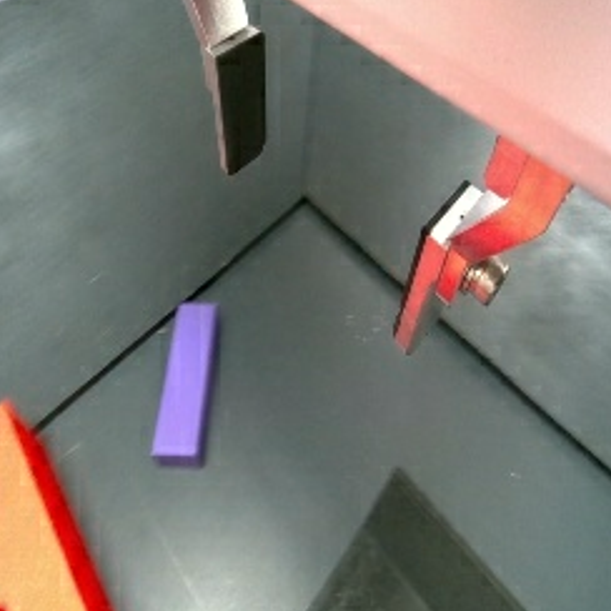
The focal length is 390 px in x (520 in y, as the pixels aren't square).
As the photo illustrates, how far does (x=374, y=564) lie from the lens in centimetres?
25.4

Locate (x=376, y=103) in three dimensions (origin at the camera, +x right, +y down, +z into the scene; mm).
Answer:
(68, -144, 374)

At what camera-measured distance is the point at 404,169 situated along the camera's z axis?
36.2 cm

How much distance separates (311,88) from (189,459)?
299 mm

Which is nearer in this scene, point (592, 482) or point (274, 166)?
point (592, 482)

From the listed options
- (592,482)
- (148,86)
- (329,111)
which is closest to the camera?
(592,482)

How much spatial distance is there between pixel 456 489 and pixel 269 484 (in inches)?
5.34

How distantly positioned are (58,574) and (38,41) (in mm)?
274

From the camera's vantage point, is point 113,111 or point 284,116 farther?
point 284,116

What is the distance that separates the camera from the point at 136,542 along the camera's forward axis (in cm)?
26.1

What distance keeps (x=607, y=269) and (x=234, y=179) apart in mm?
306

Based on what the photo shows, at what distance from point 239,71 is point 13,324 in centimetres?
25.5

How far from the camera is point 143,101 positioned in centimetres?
32.1

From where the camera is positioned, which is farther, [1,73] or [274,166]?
[274,166]

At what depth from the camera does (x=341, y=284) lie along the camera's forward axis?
1.216 ft

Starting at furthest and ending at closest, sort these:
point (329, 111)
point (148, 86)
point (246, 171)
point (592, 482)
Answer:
point (329, 111) > point (246, 171) > point (148, 86) > point (592, 482)

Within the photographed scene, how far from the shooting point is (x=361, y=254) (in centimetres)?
38.9

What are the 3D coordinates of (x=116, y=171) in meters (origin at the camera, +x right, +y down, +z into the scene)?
(-0.153, -0.082, 0.312)

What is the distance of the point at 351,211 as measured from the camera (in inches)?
15.29

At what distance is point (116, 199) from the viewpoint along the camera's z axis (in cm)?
31.3

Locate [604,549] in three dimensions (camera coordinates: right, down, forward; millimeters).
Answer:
(203, 124, 270)

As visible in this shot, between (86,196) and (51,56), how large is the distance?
0.079 meters

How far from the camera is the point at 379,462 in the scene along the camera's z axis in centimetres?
29.2
